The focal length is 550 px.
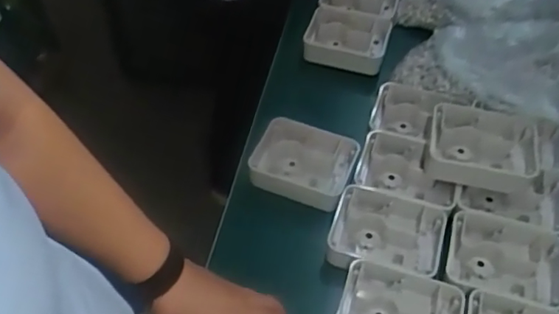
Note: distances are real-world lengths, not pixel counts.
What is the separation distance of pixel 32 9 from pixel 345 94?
0.928 meters

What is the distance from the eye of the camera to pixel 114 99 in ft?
5.393

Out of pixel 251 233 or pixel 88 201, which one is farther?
pixel 251 233

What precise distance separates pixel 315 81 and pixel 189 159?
96.4cm

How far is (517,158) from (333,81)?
29.8 cm

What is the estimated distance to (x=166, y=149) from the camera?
1759 mm

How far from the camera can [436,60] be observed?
77.4 centimetres

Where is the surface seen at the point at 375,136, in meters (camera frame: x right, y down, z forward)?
(0.124, -0.026, 0.719)

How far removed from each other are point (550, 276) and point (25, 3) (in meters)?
1.323

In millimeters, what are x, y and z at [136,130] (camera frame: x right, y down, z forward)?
(-439, -82, 1696)

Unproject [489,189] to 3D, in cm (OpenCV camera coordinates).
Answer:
(25.5, 3.9, 67.3)

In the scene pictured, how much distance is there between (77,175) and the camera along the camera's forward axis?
0.451 metres

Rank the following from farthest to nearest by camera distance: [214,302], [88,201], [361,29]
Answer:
[361,29] > [214,302] > [88,201]

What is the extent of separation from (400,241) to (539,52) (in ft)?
1.137

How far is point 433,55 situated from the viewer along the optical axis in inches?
30.69

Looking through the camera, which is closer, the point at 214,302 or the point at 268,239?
the point at 214,302

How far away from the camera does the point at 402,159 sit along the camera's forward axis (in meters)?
0.710

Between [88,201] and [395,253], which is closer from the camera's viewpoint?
[88,201]

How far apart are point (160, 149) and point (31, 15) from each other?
1.801 ft

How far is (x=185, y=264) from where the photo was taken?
0.542 metres

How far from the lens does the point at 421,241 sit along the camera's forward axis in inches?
26.14

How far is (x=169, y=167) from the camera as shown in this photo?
5.853 ft

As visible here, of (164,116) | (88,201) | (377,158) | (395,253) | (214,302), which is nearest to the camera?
(88,201)
